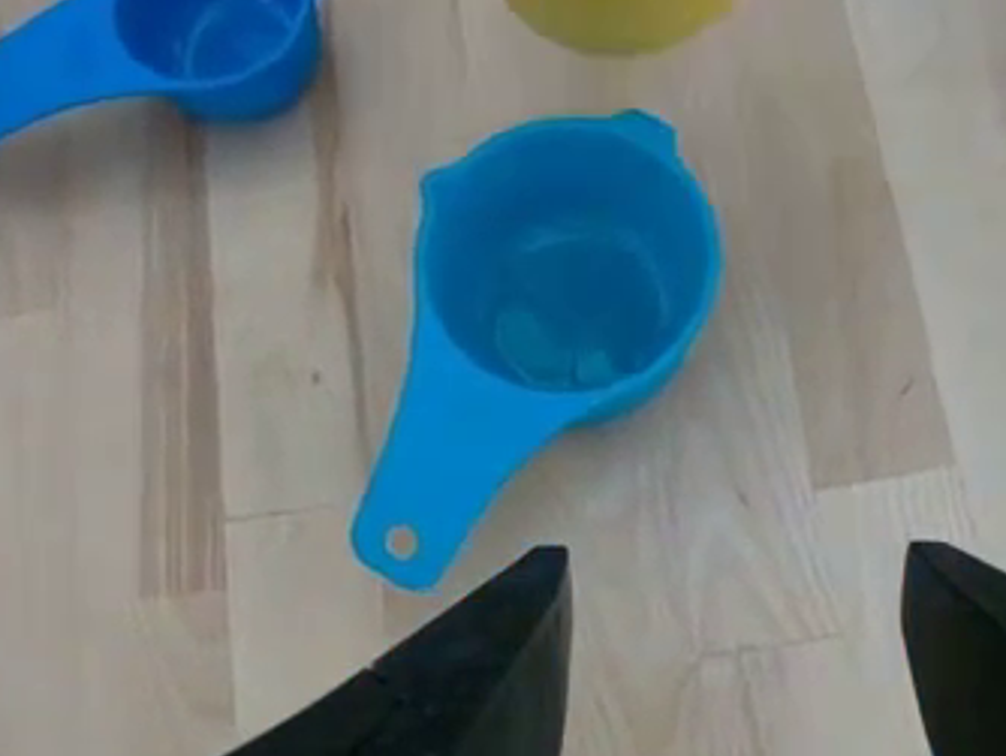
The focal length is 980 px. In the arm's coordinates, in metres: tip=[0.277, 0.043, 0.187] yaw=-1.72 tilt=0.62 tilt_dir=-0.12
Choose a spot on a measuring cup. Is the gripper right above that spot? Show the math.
Measuring cup: pixel (564, 248)
Spot straight below the gripper: (692, 641)
Error right in the image ≈ -0.041 m
Error up in the image ≈ 0.127 m
Image right, in the arm's axes = (cos(yaw), sin(yaw)) = (cos(-1.72), sin(-1.72)) = (-0.149, -0.989)
Image up, in the arm's axes = (-sin(yaw), cos(yaw)) = (0.989, -0.149)
Move = error right · image right + error up · image up = -0.041 · (-0.149, -0.989) + 0.127 · (0.989, -0.149) = (0.132, 0.022) m
Goal = tip + move = (0.277, 0.043) + (0.132, 0.022) = (0.409, 0.065) m
Length of the move = √(0.132² + 0.022²) = 0.134 m
Lined up (within 0.02 m)? 0.134 ≥ 0.02, so no
